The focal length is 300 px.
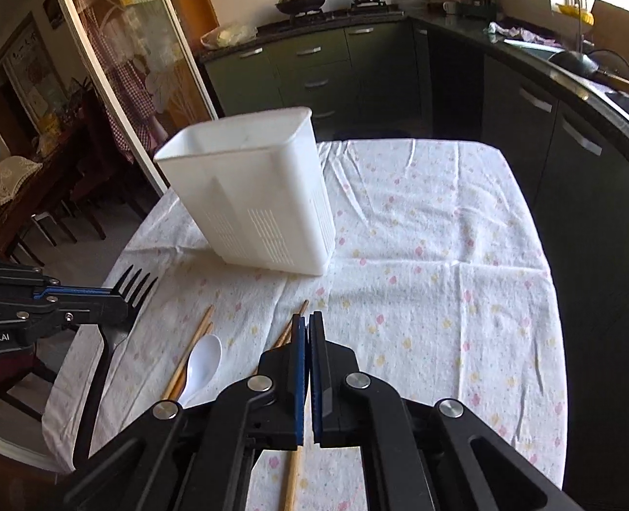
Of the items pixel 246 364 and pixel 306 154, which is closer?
pixel 306 154

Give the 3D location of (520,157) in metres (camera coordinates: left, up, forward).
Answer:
(-0.577, 0.268, 0.653)

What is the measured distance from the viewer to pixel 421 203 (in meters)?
0.34

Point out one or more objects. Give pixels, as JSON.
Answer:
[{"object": "black fork", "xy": [136, 288]}, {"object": "countertop", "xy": [582, 96]}]

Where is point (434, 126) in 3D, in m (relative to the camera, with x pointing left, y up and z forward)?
(-0.687, 0.729, 1.487)

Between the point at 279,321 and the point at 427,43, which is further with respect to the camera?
the point at 427,43

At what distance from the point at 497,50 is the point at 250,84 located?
145.0 centimetres

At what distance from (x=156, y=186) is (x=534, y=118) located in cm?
134.9

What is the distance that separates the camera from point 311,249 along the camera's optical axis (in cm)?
27.3

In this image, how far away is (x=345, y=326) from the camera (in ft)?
0.87

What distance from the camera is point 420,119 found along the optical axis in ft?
5.77

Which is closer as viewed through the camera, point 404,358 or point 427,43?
point 404,358

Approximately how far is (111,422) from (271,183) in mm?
303

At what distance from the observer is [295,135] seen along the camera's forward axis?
0.19 m

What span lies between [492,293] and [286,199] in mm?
209

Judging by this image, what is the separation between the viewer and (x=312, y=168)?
9.12 inches

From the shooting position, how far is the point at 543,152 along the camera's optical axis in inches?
20.93

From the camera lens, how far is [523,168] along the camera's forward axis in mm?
651
